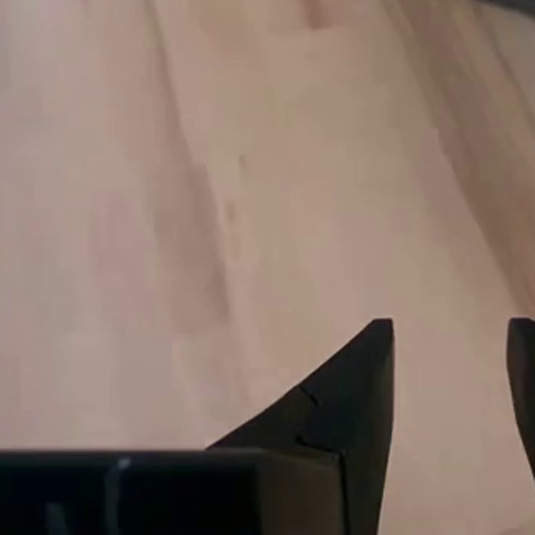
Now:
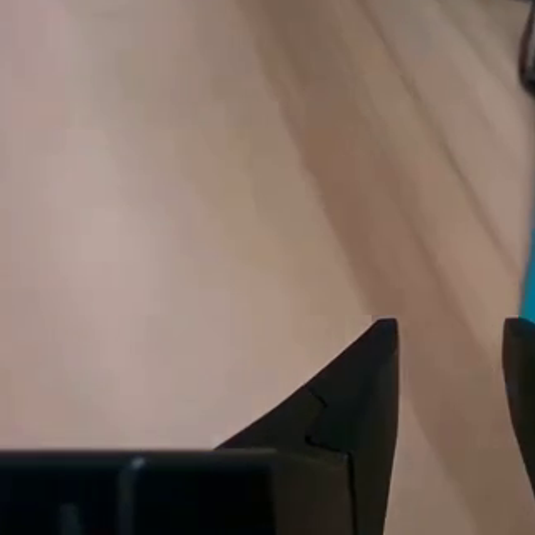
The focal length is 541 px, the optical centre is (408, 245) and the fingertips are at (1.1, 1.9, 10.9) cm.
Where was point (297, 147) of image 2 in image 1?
[455, 172]
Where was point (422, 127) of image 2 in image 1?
out of view
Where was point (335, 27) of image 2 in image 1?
[477, 70]
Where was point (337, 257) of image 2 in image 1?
[492, 265]
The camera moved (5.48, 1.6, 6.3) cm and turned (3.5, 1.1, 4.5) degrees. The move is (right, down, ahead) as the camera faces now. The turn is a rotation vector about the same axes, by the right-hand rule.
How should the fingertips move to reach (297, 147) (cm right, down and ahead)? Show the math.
Same point in image 1: (455, 172)
Lens distortion: small
Corrected for the turn = (455, 172) rotated by (-3.5, -1.1, -4.5) degrees = (440, 202)
Parallax in x = 440 - 297 = 143 px
Pixels from centre = 440 - 408 = 32 px
Depth = (focal length * move right - pixels from centre * move ahead) / parallax = (541 * 5.48 - 32 * 6.3) / 143 = (2964.68 - 201.6) / 143 = 2763.08 / 143 = 19.3 cm
Right of the camera = (x - centre x) * depth / focal length = (297 - 408) * 19.3 / 541 = -4.0 cm
Down from the camera = (y - centre y) * depth / focal length = (147 - 245) * 19.3 / 541 = -3.5 cm
From the fingertips = (right, down, depth) - fingertips = (-4.0, -3.5, 19.3) - (1.1, 1.9, 10.9) = (-5.1, -5.4, 8.4) cm
Between the fingers? no
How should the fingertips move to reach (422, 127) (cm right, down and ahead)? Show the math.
Same point in image 1: out of view, so can't triangulate
Depth by eye ~ 20.1 cm
Right of the camera = (x - centre x) * depth / focal length = (422 - 408) * 20.1 / 541 = 0.5 cm
Down from the camera = (y - centre y) * depth / focal length = (127 - 245) * 20.1 / 541 = -4.4 cm
From the fingertips = (right, down, depth) - fingertips = (0.5, -4.4, 20.1) - (1.1, 1.9, 10.9) = (-0.6, -6.3, 9.2) cm
Between the fingers? no
